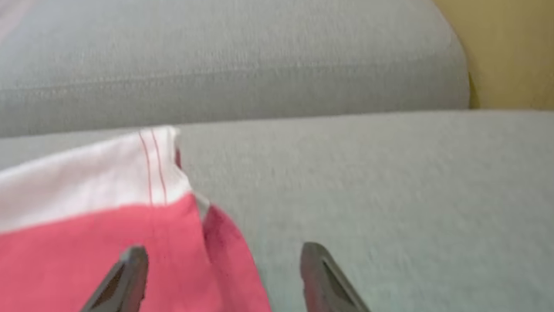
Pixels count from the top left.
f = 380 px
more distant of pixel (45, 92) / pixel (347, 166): pixel (45, 92)
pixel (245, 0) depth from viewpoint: 45.6 cm
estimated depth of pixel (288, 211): 18.1 cm
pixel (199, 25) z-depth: 42.2 cm
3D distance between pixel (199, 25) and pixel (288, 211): 30.3 cm
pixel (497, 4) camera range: 43.1 cm
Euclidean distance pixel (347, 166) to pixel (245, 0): 30.7 cm
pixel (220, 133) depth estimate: 24.5 cm
